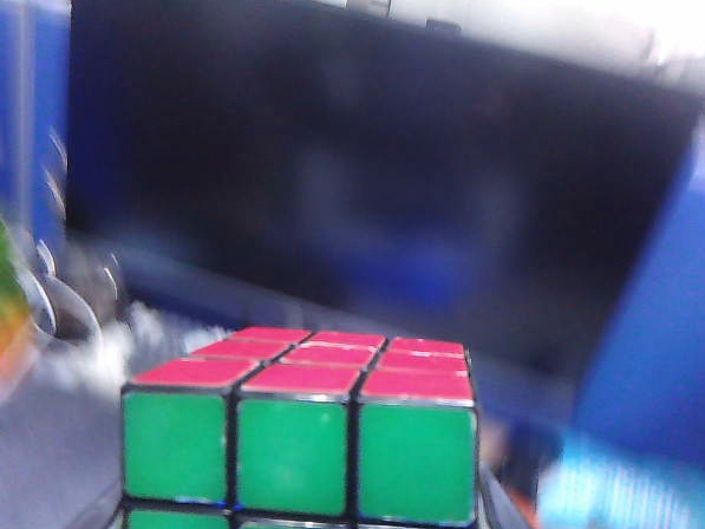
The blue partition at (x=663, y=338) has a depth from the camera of sixty-two centimetres.
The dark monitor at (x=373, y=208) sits fifty-three centimetres from the camera.
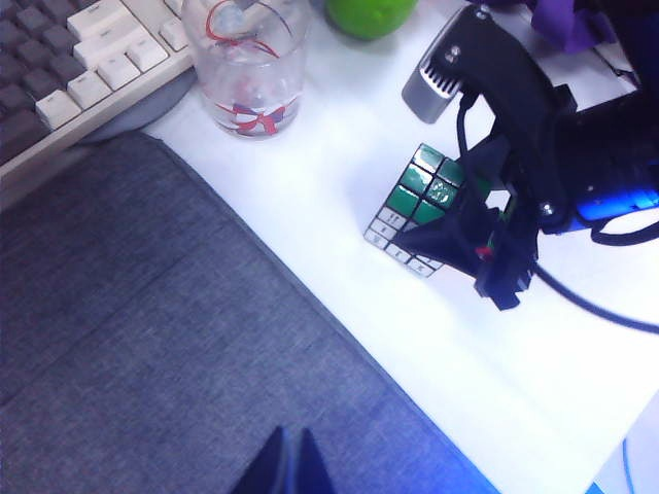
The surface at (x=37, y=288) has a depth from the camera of twenty-eight centimetres.
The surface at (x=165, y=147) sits thirty-three centimetres from the camera.
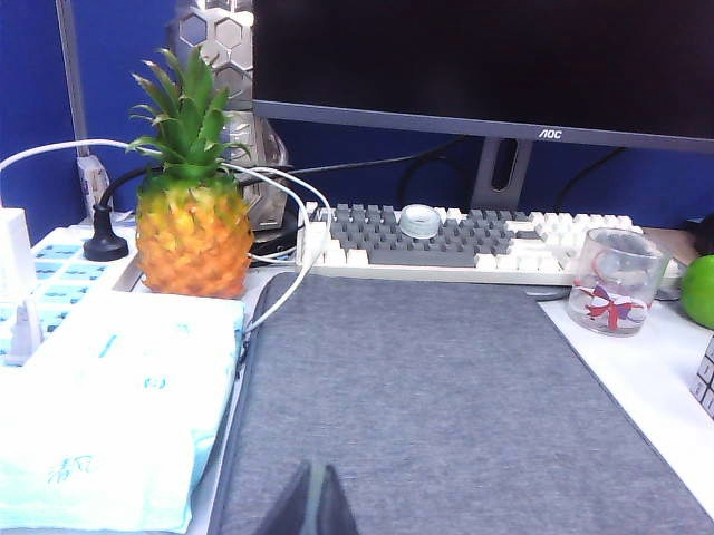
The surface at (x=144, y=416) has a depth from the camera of twenty-eight centimetres.
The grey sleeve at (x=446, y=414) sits thirty-four centimetres from the camera.
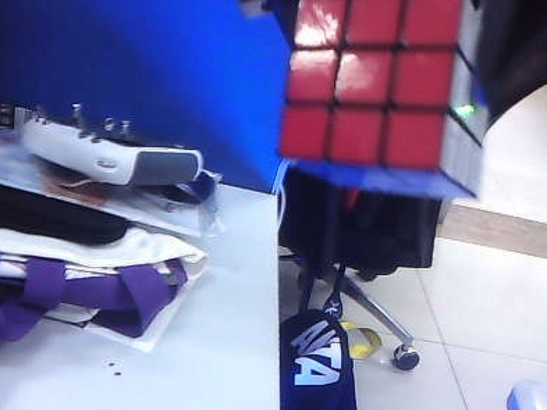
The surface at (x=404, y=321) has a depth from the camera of one hundred ninety-two centimetres.
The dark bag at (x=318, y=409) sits one hundred eight centimetres from the camera.
